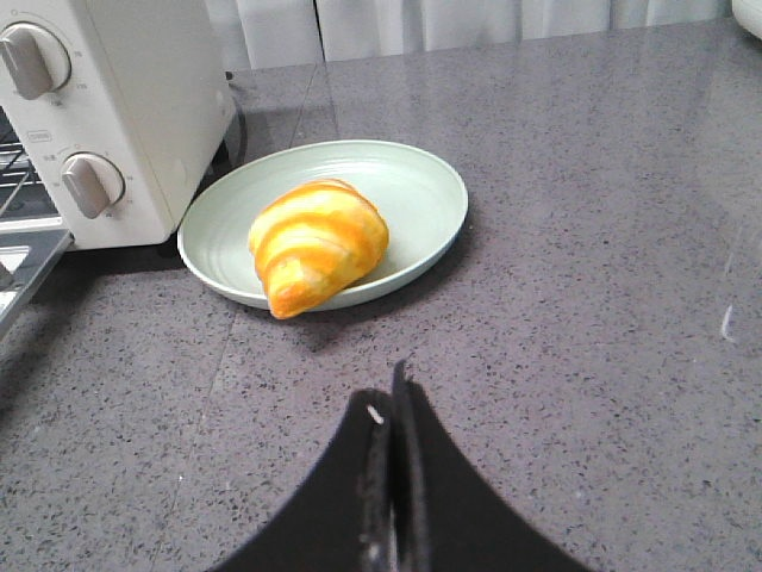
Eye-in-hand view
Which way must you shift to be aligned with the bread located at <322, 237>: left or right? left
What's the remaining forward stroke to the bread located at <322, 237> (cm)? 20
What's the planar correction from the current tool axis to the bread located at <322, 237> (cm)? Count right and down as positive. -3, 2
